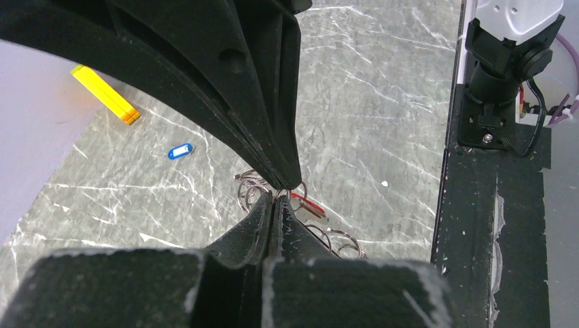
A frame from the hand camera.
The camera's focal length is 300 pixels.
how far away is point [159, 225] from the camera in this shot 48.2 centimeters
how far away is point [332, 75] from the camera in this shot 55.1 centimeters
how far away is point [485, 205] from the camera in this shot 38.2 centimeters
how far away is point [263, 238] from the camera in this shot 9.1 centimeters
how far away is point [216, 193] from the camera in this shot 48.5 centimeters
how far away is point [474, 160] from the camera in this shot 41.3 centimeters
